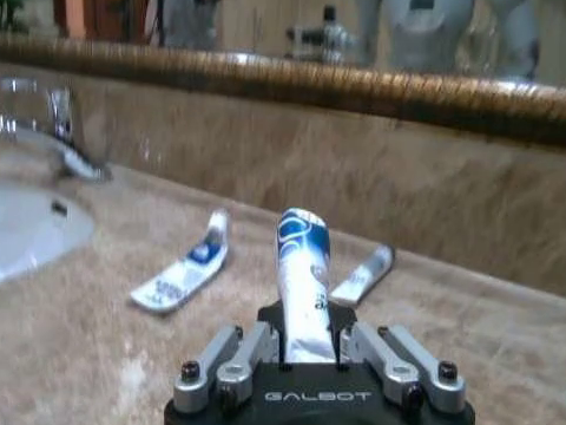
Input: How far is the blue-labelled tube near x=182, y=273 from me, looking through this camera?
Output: Estimated at 43.0 centimetres.
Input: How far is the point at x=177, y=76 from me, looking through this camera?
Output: Estimated at 59.2 centimetres.
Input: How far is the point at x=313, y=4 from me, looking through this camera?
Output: Estimated at 260.5 centimetres.
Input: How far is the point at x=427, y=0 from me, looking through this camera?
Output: Estimated at 112.9 centimetres.
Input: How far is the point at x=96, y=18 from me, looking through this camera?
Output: Estimated at 214.8 centimetres.
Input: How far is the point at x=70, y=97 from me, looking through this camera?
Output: Estimated at 65.5 centimetres.
